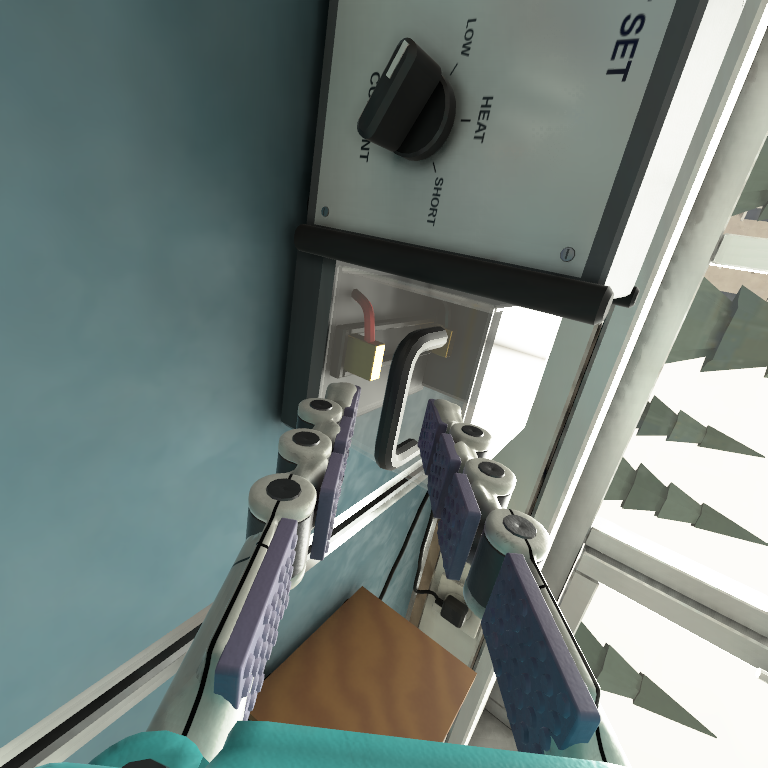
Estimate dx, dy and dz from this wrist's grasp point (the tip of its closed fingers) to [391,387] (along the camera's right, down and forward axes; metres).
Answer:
(0.001, -0.019, 0.019)

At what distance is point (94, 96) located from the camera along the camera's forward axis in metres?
0.136

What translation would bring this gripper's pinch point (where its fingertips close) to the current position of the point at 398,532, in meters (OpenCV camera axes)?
(0.017, 0.177, 0.383)

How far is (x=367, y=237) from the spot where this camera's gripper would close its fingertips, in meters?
0.101

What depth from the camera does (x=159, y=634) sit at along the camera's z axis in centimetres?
24.5

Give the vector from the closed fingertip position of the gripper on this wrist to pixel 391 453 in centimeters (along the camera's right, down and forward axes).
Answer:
(0.1, 1.1, 3.1)

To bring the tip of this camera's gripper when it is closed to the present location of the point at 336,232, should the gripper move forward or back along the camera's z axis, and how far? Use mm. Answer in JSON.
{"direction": "forward", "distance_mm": 51}

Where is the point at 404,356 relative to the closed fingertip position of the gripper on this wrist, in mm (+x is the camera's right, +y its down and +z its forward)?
(6, -31, 15)

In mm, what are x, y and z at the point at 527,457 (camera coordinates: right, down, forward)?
(202, 104, 564)

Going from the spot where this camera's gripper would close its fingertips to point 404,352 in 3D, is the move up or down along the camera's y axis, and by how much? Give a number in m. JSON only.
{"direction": "up", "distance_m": 0.033}

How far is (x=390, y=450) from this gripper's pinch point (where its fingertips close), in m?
0.031

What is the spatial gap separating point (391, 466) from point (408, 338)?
2.37 inches

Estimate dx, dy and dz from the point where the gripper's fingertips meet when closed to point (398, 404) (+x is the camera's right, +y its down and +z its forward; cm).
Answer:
(0.4, -1.1, 2.1)

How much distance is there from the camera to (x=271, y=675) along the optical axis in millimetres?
363

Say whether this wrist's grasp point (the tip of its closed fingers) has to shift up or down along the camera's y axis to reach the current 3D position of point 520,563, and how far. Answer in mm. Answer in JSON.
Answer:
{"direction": "down", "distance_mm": 17}

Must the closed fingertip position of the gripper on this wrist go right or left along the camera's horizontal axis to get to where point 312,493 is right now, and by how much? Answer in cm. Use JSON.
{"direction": "left", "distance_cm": 1.9}

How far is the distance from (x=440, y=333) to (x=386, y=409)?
0.139 ft

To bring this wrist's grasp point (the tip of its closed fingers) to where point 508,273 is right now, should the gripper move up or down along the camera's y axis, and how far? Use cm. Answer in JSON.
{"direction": "up", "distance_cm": 6.3}

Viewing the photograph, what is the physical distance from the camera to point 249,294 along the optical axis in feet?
0.700
